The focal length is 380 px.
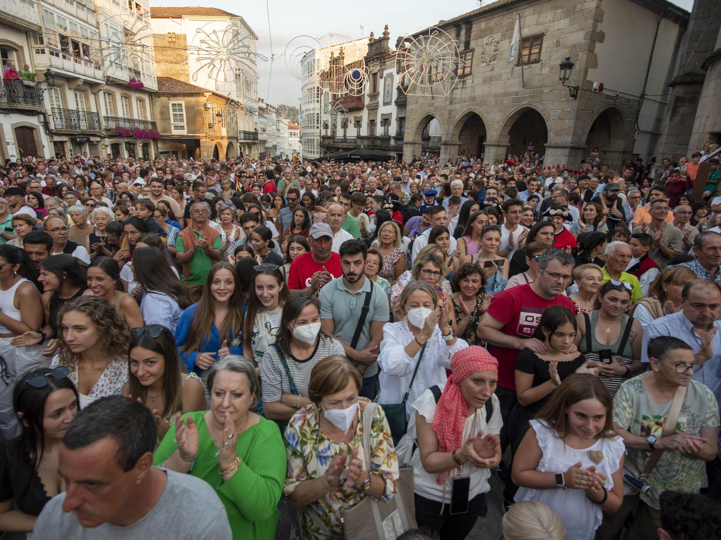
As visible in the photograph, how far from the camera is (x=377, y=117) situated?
33534 mm

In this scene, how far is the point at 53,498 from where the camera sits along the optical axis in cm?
131

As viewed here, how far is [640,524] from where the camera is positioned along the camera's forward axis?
244 cm

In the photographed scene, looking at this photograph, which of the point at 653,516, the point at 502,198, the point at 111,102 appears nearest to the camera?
the point at 653,516

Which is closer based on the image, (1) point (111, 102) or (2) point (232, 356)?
(2) point (232, 356)

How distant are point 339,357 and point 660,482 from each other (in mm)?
2131

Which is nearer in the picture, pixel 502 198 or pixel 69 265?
pixel 69 265

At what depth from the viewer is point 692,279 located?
3.19 metres

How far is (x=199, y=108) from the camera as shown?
34.5 m

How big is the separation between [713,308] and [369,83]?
114ft

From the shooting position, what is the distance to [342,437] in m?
2.02

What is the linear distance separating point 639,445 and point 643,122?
67.4ft

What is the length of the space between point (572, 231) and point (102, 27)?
3139 centimetres

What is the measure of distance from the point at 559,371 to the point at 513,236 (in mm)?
2986

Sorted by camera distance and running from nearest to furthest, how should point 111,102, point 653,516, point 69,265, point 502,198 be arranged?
point 653,516 → point 69,265 → point 502,198 → point 111,102

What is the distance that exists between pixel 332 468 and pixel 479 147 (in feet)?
80.7

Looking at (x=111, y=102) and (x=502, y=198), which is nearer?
(x=502, y=198)

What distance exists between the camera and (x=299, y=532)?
84.5 inches

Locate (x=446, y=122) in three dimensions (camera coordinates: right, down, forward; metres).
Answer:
(4.67, -8.15, 21.28)

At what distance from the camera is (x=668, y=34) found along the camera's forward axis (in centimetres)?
1765

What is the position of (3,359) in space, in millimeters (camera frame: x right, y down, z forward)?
(-2890, 727, 2965)

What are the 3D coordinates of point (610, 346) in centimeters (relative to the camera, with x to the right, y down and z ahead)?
(181, 56, 287)

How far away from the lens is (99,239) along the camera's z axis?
16.7 ft
